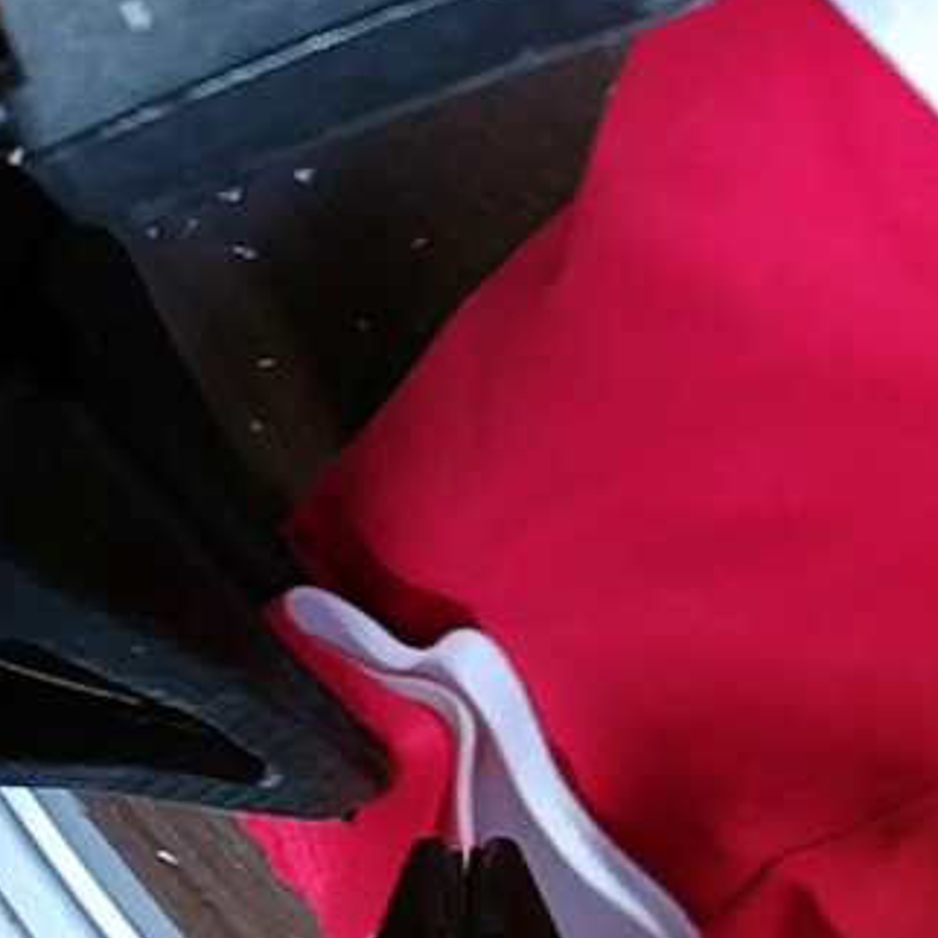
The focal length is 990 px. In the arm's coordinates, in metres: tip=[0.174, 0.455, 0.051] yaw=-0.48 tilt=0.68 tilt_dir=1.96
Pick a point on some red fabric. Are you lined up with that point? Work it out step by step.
Red fabric: pixel (857, 566)
Going straight down, the gripper lands at: (564, 797)
Error right in the image: about 0.034 m
Error up in the image: about 0.031 m
Image right, in the arm's axes = (cos(yaw), sin(yaw)) = (cos(-0.48), sin(-0.48)) = (0.887, -0.462)
Image up, in the arm's axes = (-sin(yaw), cos(yaw)) = (0.462, 0.887)
Move = error right * image right + error up * image up = 0.034 * (0.887, -0.462) + 0.031 * (0.462, 0.887) = (0.044, 0.012) m
Goal = tip + move = (0.174, 0.455) + (0.044, 0.012) = (0.218, 0.467) m
Length of the move = sqrt(0.044^2 + 0.012^2) = 0.046 m
Lined up (within 0.02 m)? 0.046 >= 0.02, so no
